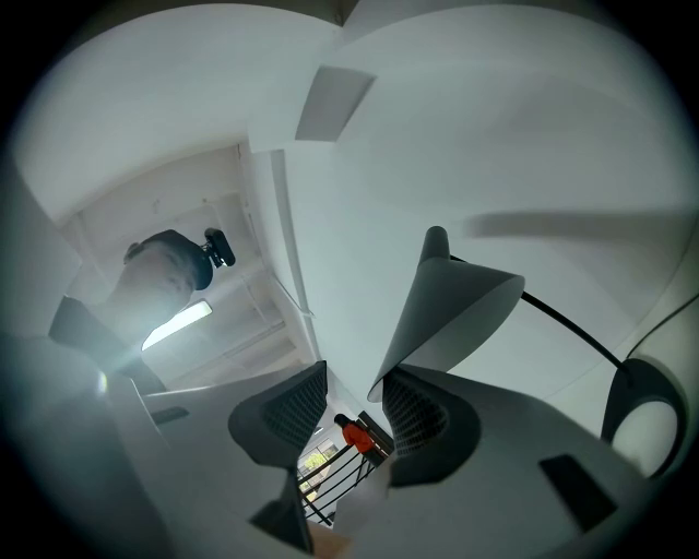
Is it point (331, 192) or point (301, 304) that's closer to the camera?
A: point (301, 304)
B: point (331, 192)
B: point (331, 192)
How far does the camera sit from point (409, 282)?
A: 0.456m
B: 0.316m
A: 0.456m
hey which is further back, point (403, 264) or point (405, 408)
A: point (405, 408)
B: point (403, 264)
B: point (403, 264)
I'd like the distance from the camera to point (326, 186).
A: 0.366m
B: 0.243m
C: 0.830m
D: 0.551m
D: 0.551m
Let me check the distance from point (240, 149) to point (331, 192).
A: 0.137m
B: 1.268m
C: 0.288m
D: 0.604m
B: 1.268m
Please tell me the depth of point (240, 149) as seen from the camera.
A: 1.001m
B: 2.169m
A: 1.001m
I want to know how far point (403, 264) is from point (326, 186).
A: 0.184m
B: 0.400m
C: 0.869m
B: 0.400m
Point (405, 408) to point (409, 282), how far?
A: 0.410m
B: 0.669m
A: 0.410m
